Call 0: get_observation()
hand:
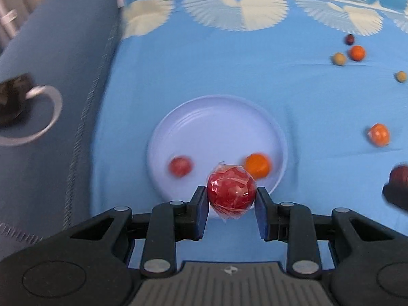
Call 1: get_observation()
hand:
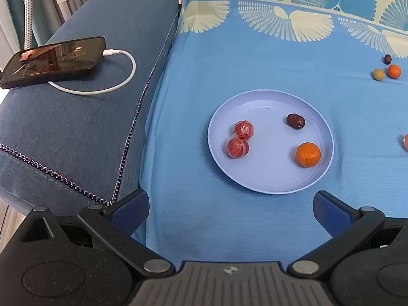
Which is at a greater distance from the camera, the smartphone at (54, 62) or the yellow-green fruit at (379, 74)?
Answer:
the yellow-green fruit
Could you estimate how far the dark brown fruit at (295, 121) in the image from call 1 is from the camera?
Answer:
approx. 40.7 cm
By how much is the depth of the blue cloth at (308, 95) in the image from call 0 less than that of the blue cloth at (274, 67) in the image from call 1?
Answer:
7.2 cm
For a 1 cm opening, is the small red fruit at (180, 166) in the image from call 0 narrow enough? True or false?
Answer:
false
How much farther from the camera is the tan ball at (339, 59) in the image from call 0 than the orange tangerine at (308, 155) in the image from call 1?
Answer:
12.3 cm
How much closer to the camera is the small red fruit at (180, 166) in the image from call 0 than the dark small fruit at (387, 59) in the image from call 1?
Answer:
19.8 cm
